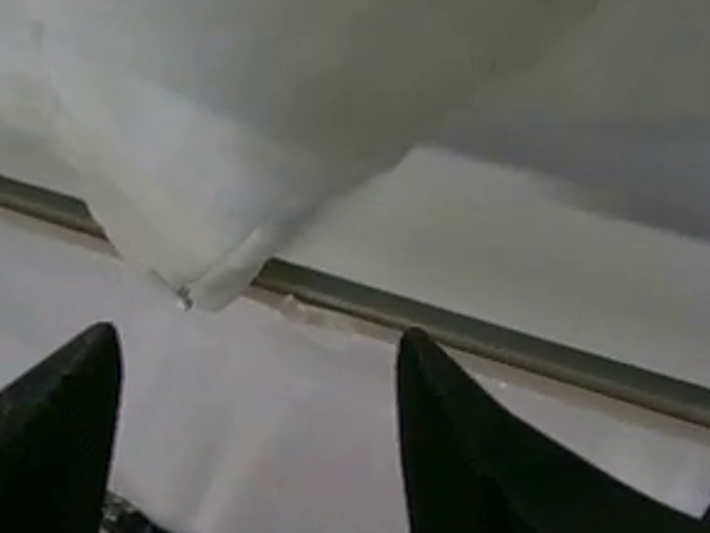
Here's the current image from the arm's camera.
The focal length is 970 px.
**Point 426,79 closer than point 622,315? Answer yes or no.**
yes

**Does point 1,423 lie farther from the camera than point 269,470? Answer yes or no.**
no

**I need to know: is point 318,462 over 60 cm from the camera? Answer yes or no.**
no

